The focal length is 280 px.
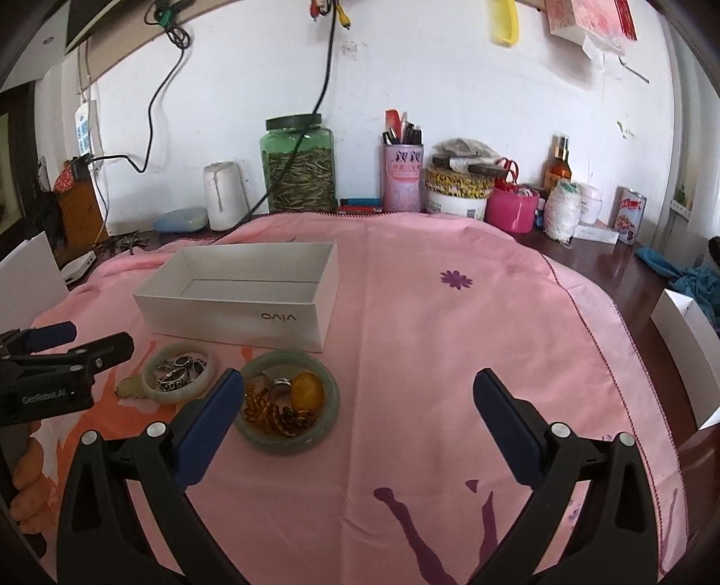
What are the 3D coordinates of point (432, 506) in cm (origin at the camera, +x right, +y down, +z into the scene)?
(3.9, 11.1, 11.0)

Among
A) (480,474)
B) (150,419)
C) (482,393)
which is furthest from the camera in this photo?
(150,419)

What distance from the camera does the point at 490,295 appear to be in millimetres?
253

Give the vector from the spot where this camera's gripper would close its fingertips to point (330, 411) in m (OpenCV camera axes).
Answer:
(-0.017, 0.033, 0.025)

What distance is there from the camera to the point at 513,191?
356mm

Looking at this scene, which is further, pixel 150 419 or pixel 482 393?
pixel 150 419

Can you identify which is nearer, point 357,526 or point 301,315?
point 357,526

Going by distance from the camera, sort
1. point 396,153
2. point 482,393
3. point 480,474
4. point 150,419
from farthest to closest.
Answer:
point 396,153 > point 150,419 > point 480,474 > point 482,393

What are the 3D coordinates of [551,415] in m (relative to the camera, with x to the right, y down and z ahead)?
(0.133, 0.083, 0.142)

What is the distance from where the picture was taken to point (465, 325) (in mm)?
221

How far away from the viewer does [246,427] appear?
14.2 centimetres

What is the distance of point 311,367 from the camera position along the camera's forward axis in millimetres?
179

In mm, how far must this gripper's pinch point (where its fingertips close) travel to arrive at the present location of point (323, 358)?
78

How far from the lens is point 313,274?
0.274 metres

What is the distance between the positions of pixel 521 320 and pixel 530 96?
0.403m

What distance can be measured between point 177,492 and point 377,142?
1.551ft

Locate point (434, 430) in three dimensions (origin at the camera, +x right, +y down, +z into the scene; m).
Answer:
(0.046, 0.082, 0.149)

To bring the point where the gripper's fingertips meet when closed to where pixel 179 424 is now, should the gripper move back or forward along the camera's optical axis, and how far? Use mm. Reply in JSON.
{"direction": "back", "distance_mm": 64}

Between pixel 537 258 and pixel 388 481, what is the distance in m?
0.275

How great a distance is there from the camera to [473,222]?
35.0 cm

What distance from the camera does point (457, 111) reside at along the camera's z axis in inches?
14.00

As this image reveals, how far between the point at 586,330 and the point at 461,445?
177 mm

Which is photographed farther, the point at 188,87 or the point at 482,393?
the point at 188,87

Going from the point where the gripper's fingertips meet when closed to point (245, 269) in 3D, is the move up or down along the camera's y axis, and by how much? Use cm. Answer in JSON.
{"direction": "up", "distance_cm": 6.3}

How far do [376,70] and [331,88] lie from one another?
78mm

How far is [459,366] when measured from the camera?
0.187 meters
